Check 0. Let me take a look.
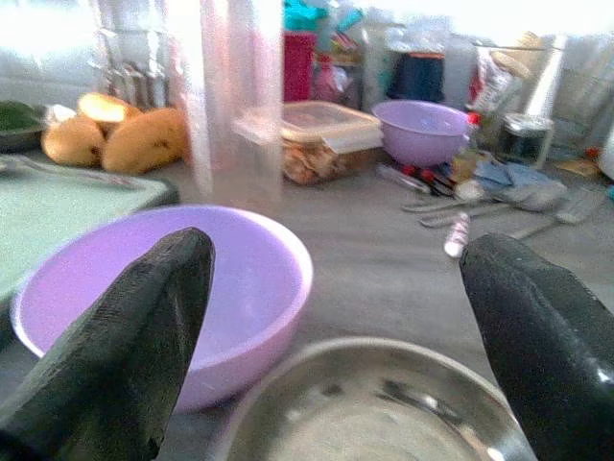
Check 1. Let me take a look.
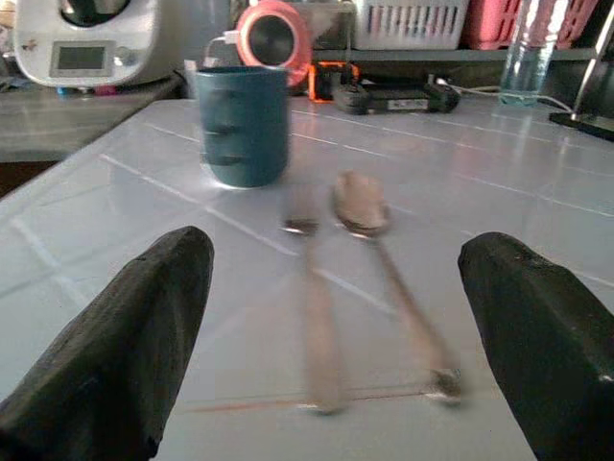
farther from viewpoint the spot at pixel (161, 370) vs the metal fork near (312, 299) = The metal fork near (312, 299)
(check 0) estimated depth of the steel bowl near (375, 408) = 18.5cm
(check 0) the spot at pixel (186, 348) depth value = 8.0cm
